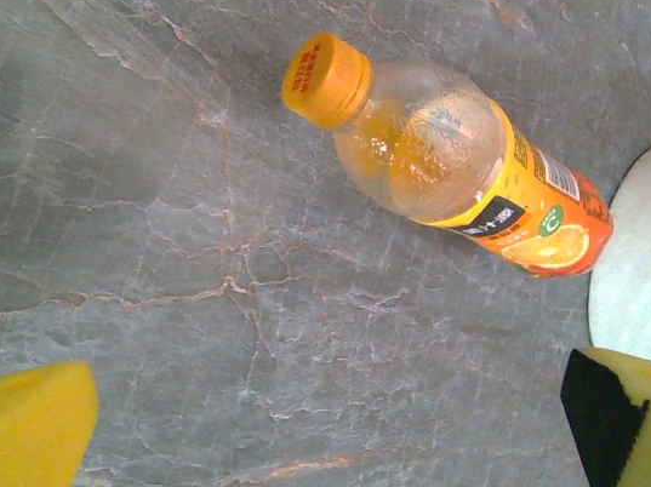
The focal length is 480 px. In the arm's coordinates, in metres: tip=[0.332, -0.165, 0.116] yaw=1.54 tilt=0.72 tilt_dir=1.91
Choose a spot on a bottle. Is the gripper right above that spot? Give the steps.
Bottle: at (426, 144)
Going straight down, the gripper lands at: (149, 247)
Offset right in the image: about 0.084 m
Offset up in the image: about 0.035 m
Image right, in the arm's axes = (cos(yaw), sin(yaw)) = (cos(1.54), sin(1.54)) = (0.031, 1.000)
Image up, in the arm's axes = (-sin(yaw), cos(yaw)) = (-1.000, 0.031)
Move = offset right * image right + offset up * image up = 0.084 * (0.031, 1.000) + 0.035 * (-1.000, 0.031) = (-0.032, 0.085) m
New position = tip + move = (0.332, -0.165) + (-0.032, 0.085) = (0.300, -0.080) m
Distance to move = sqrt((-0.032)^2 + 0.085^2) = 0.091 m
Lined up (within 0.02 m)? 0.091 >= 0.02, so no
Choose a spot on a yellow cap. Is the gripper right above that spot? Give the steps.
Yellow cap: at (325, 84)
Going straight down, the gripper lands at: (149, 247)
Offset right in the image: about 0.047 m
Offset up in the image: about 0.056 m
Image right, in the arm's axes = (cos(yaw), sin(yaw)) = (cos(1.54), sin(1.54)) = (0.031, 1.000)
Image up, in the arm's axes = (-sin(yaw), cos(yaw)) = (-1.000, 0.031)
Move = offset right * image right + offset up * image up = 0.047 * (0.031, 1.000) + 0.056 * (-1.000, 0.031) = (-0.055, 0.049) m
New position = tip + move = (0.332, -0.165) + (-0.055, 0.049) = (0.277, -0.116) m
Distance to move = sqrt((-0.055)^2 + 0.049^2) = 0.074 m
Lined up (within 0.02 m)? 0.074 >= 0.02, so no
